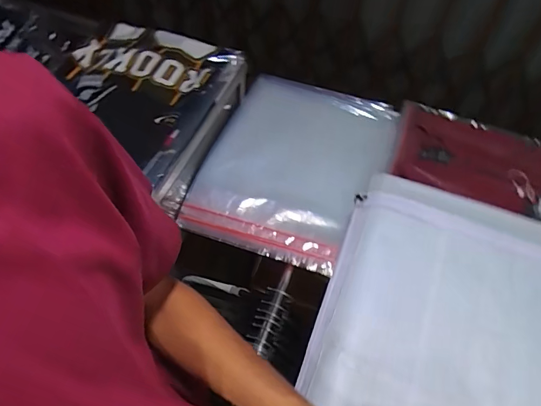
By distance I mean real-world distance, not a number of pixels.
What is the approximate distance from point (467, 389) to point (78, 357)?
0.43 metres

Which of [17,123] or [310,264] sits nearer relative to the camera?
[17,123]

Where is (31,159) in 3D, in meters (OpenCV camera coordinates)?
(-0.125, -0.023, 0.218)

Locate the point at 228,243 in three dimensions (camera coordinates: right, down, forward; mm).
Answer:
(-70, 67, 697)

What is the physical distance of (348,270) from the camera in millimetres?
552

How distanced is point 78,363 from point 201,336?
0.20 metres

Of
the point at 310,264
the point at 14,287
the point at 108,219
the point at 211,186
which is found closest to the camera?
the point at 14,287

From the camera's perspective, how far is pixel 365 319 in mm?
514

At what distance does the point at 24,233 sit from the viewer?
21.0 centimetres

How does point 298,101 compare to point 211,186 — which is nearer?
point 211,186

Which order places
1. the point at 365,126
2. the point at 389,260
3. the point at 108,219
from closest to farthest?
the point at 108,219 < the point at 389,260 < the point at 365,126

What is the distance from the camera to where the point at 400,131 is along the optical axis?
801mm

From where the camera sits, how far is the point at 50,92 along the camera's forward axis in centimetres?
23.5

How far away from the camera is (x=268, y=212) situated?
699 mm

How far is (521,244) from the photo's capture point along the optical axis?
0.56 metres

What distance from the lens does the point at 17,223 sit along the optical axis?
0.21m

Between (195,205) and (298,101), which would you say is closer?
(195,205)

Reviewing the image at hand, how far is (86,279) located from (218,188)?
1.624 ft

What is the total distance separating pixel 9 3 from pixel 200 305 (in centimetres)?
59.9

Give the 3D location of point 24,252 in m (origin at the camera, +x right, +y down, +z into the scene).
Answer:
(-0.122, 0.025, 0.206)

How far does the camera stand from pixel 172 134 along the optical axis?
0.64m

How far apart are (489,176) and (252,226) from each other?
418 millimetres

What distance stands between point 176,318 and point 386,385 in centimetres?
24.3
